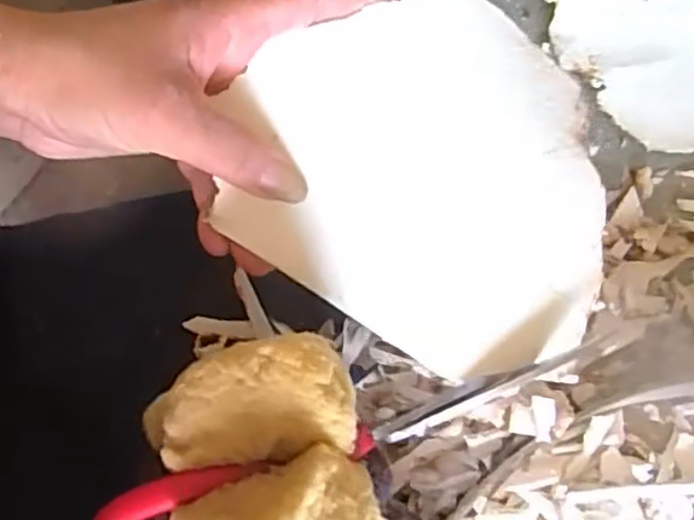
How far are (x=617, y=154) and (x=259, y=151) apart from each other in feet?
0.693

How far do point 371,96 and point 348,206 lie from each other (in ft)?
0.151

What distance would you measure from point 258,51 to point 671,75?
23.1 centimetres

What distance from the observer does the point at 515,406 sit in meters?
0.289

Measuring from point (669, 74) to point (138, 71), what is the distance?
0.281m

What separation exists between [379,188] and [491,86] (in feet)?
0.206

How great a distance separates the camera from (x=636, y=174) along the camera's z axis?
36.6 centimetres

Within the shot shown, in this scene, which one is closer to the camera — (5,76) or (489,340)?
(5,76)

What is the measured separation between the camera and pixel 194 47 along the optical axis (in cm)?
24.4

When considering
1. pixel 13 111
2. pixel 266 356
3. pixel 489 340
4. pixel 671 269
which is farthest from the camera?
pixel 671 269

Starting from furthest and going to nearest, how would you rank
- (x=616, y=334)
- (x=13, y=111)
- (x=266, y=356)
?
1. (x=616, y=334)
2. (x=13, y=111)
3. (x=266, y=356)

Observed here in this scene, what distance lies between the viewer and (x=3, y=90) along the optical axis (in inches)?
9.20

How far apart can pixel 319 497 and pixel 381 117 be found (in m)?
0.148

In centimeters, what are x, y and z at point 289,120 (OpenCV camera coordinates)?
(-2.2, -5.4, 27.6)

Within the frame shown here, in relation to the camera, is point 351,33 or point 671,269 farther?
point 671,269

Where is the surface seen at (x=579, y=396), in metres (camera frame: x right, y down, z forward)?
(0.094, 0.055, 0.299)

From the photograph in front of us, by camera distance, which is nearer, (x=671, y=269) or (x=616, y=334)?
(x=616, y=334)

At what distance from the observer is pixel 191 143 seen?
240 millimetres

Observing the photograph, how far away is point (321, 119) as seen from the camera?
0.280m

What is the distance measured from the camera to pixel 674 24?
1.265 ft

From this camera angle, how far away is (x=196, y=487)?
0.702 ft

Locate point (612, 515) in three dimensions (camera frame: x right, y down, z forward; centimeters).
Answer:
(10.6, 10.2, 29.8)

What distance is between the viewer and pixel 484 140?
0.286m
